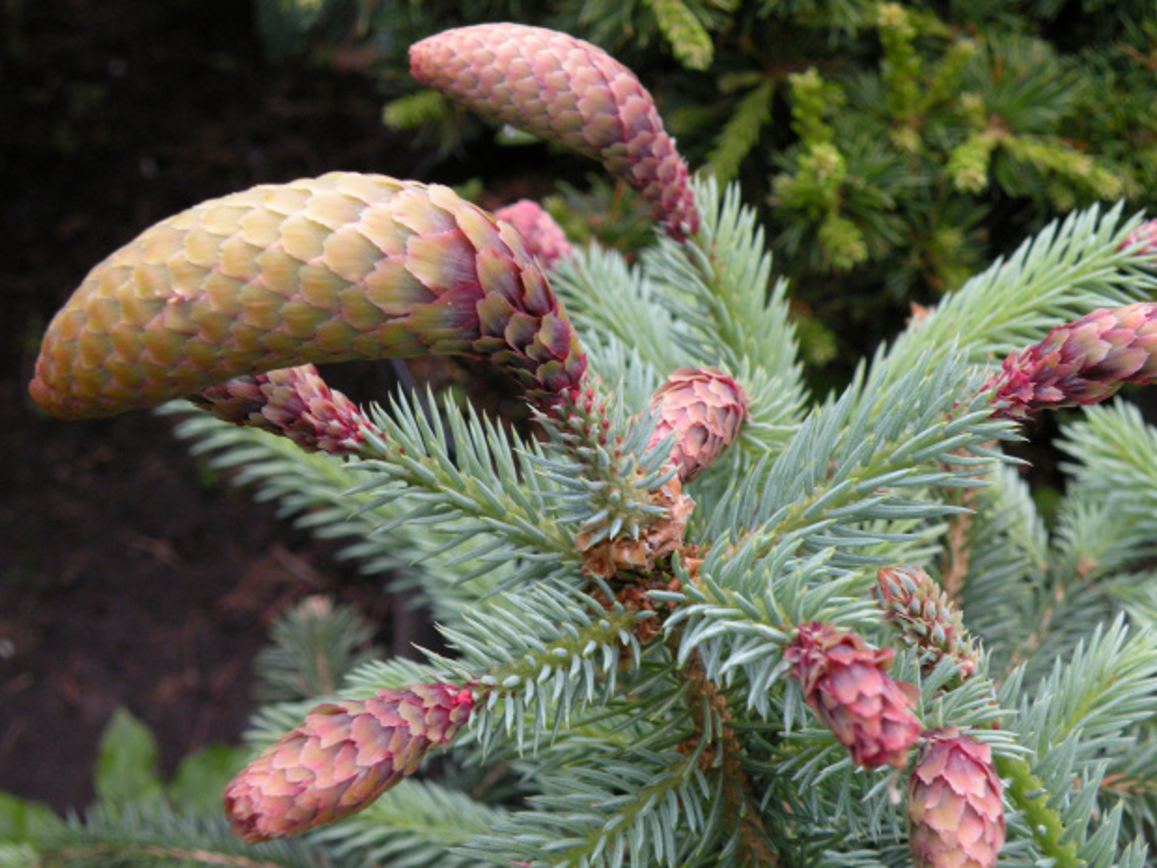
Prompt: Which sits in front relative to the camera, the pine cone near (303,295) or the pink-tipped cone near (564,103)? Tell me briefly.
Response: Should be the pine cone.

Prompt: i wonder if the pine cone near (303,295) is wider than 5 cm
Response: No

